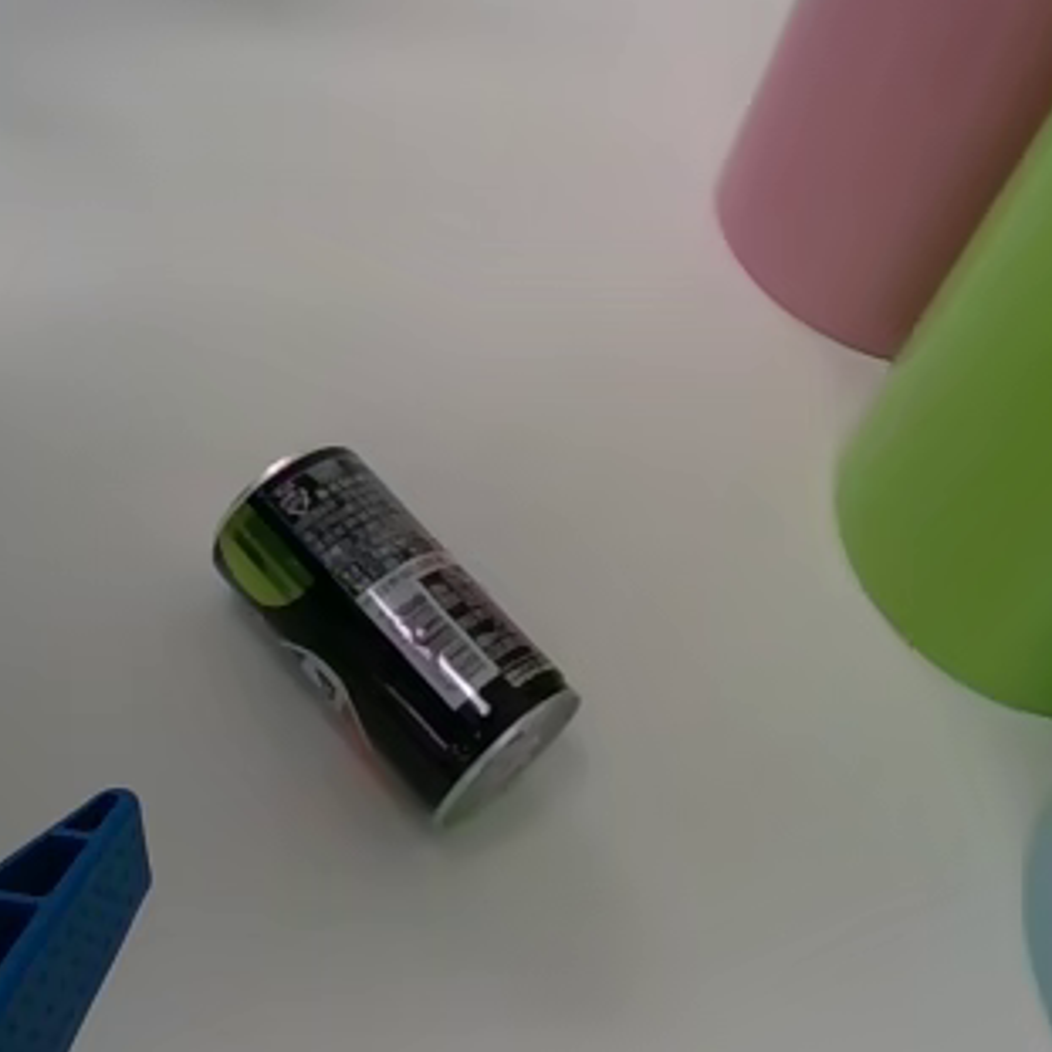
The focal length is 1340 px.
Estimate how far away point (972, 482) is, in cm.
42.5
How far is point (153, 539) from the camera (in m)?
0.404
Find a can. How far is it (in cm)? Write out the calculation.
Position in the image: (387, 630)
Edges: (264, 479), (518, 774)
Apparent size = sqrt((518 - 264)^2 + (774 - 479)^2) = 389 px
Real size ≈ 10.9 cm
Distance = focal length * real size / apparent size = 1340 * 10.9 / 389 = 37.5 cm
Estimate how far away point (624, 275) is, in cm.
54.4
